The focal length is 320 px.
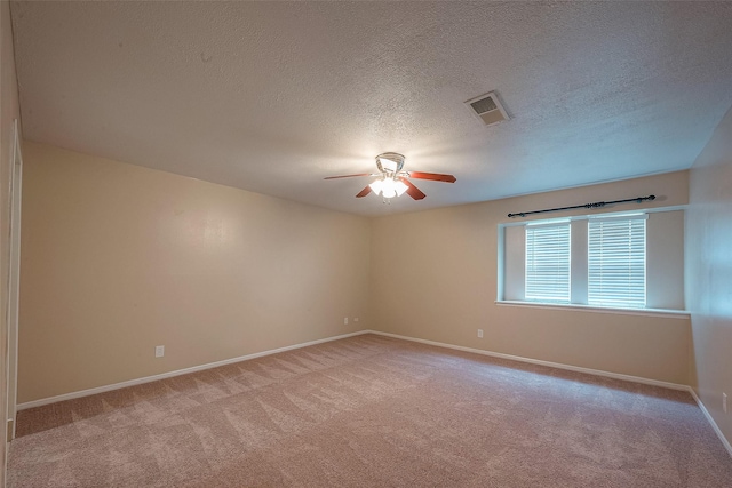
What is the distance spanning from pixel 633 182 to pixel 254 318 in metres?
5.38

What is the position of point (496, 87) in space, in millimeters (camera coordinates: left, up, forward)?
(-830, 993, 2016)

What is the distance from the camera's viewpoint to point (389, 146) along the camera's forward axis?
2.98 m

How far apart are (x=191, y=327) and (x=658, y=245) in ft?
19.5

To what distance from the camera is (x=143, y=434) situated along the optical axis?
254 cm

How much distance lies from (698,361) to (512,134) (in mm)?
3057

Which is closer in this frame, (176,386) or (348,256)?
(176,386)

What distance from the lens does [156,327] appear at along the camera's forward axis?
3768 mm

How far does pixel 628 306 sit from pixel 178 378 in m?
5.66

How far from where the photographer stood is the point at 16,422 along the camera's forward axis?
2674mm

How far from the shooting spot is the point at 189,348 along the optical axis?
4039 mm

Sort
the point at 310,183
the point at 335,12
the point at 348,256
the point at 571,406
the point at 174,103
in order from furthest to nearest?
the point at 348,256 > the point at 310,183 > the point at 571,406 > the point at 174,103 > the point at 335,12

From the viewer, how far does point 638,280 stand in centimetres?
406

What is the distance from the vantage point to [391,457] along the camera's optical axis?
7.41ft

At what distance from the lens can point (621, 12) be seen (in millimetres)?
1419

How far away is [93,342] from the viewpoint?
3322mm

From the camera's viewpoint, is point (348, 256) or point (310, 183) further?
point (348, 256)

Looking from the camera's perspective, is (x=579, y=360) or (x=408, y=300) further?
(x=408, y=300)

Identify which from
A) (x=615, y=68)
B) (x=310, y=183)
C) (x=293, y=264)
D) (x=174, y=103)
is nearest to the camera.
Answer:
(x=615, y=68)

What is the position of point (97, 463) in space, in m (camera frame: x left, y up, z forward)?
(1.83, -1.50, 2.17)

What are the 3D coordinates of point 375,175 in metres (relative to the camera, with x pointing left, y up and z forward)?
(-0.10, 0.72, 3.34)

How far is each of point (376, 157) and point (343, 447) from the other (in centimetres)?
251

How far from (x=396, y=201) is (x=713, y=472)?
171 inches
